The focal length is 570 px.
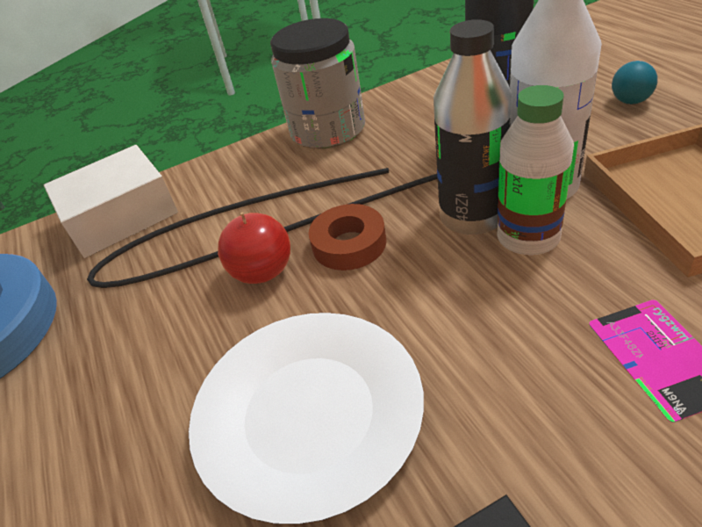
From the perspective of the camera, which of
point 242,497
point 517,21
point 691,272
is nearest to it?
point 242,497

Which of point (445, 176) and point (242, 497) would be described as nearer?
point (242, 497)

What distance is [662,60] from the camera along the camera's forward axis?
0.65 m

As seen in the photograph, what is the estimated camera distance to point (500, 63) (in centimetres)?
51.6

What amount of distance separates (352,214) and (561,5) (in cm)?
22.7

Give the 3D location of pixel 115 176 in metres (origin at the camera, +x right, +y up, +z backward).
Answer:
(-0.232, 0.086, -0.557)

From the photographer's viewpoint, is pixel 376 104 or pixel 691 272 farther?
pixel 376 104

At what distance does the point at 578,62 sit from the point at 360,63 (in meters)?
1.90

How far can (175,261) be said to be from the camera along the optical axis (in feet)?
1.71

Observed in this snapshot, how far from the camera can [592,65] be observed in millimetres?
422

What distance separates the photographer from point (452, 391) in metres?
0.38

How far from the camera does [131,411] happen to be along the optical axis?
0.41 meters

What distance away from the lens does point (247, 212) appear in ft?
1.83

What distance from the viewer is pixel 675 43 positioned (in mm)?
676

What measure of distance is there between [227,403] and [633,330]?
0.933ft

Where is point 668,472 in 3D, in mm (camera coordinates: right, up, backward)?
(180, -118, -320)

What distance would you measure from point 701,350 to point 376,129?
0.39 meters
